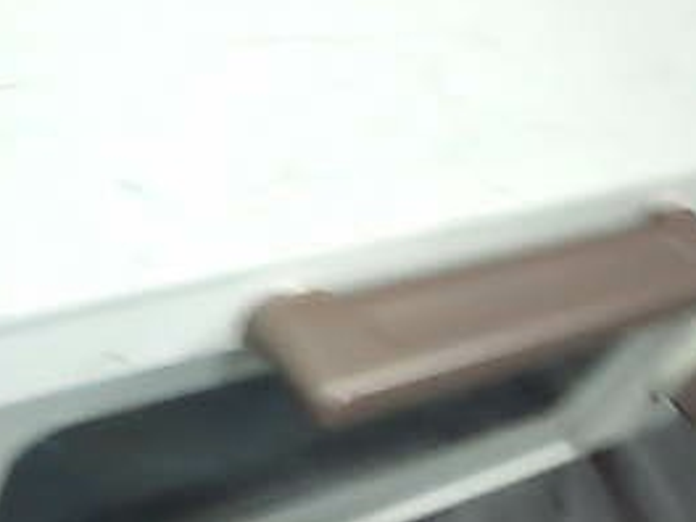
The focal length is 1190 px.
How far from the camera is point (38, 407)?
0.745 feet

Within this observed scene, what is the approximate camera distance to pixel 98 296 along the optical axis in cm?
20.5

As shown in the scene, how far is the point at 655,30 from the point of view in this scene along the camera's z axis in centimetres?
33.8

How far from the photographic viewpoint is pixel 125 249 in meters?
0.21

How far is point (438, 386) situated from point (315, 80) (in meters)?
0.07

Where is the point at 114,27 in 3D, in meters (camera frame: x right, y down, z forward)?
(-0.048, -0.048, 0.247)

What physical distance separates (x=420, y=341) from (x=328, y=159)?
42 mm

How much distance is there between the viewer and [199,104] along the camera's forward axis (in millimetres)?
242

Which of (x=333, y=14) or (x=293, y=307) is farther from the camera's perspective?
(x=333, y=14)

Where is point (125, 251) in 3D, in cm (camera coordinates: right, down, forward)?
(-3.9, -0.2, 20.9)

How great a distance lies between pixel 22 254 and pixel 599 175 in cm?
14.3

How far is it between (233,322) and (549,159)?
0.289ft

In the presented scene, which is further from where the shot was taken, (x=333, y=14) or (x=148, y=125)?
(x=333, y=14)

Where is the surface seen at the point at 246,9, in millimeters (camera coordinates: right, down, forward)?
(-23, -56, 270)

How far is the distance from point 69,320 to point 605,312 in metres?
0.13

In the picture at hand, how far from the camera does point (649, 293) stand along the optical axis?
28.6 centimetres

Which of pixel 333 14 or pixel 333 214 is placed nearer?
pixel 333 214

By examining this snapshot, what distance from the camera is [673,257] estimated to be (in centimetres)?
29.8

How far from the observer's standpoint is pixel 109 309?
0.21 metres

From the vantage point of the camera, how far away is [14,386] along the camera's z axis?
0.703 ft
